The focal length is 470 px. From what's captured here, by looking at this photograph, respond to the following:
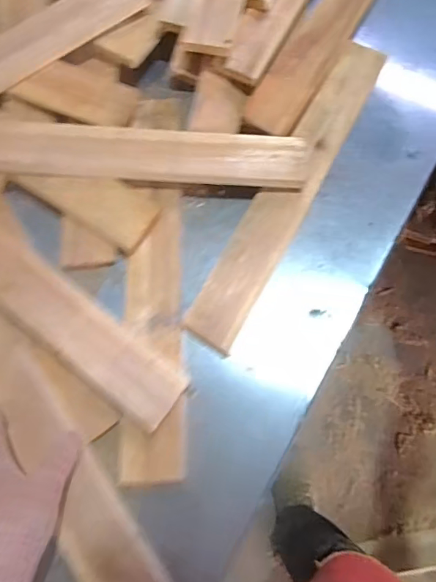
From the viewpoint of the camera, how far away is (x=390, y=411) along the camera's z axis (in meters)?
1.302

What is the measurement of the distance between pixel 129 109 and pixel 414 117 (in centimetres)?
41.2

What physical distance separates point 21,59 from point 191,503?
0.614 m

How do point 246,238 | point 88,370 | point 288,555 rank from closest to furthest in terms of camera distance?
point 88,370, point 246,238, point 288,555

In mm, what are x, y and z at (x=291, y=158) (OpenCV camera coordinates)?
(95, -175, 590)

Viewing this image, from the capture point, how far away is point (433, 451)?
1.278 m

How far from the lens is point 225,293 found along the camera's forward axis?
599 millimetres

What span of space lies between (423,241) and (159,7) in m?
0.778

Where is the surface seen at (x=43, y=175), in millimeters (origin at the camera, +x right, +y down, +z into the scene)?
(-233, -158, 621)

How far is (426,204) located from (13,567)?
981mm

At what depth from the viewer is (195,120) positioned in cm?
63.5

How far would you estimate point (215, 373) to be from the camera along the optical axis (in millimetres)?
590

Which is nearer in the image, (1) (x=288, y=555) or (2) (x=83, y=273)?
(2) (x=83, y=273)

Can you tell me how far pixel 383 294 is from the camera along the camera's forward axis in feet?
4.456

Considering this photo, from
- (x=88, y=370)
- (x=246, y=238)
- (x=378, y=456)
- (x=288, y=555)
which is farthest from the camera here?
(x=378, y=456)

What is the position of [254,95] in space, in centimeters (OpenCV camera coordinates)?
(5.2, -28.0, 63.3)

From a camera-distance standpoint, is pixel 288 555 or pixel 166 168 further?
pixel 288 555

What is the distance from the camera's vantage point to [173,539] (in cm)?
57.0

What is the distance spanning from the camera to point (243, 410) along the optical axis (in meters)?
0.590

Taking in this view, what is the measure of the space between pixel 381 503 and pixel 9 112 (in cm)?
120.0

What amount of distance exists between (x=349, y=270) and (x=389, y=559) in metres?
0.915

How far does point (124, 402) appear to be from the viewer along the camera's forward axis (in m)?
0.545
